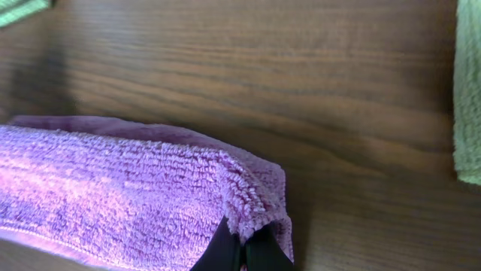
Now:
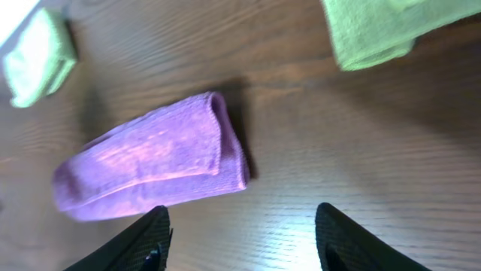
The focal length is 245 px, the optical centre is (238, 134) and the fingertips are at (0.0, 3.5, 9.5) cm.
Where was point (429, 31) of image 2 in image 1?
out of view
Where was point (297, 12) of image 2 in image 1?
[401, 83]
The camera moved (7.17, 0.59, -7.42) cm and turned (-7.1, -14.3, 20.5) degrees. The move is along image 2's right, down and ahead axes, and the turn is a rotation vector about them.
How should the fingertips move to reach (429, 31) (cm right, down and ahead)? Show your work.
Match in image 1: out of view, so can't triangulate
Estimated depth ~ 14.9 cm
Right of the camera ~ 11.8 cm
Down from the camera ~ -6.3 cm
Offset = (right, down, depth) - fingertips = (11.8, -6.3, 14.9) - (0.0, 3.5, 9.5) = (11.8, -9.8, 5.4) cm
Is that point where the fingertips would close? no
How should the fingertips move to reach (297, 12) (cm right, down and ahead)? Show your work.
Match in image 1: (401, 83)
Lens distortion: small
With the camera's turn undone = (401, 83) rotated by (7.1, 14.3, -20.5) degrees = (475, -49)
Shift in x = 475 - 297 = 178 px
Pixels from centre = 475 - 238 = 237 px
Depth = (focal length * move right - pixels from centre * move ahead) / shift = (245 * 7.17 - 237 * (-7.42)) / 178 = (1756.65 - (-1758.54)) / 178 = 3515.19 / 178 = 19.7 cm
Right of the camera = (x - centre x) * depth / focal length = (297 - 238) * 19.7 / 245 = 4.7 cm
Down from the camera = (y - centre y) * depth / focal length = (12 - 134) * 19.7 / 245 = -9.8 cm
Offset = (right, down, depth) - fingertips = (4.7, -9.8, 19.7) - (0.0, 3.5, 9.5) = (4.7, -13.3, 10.2) cm
Is that point where the fingertips would close? no
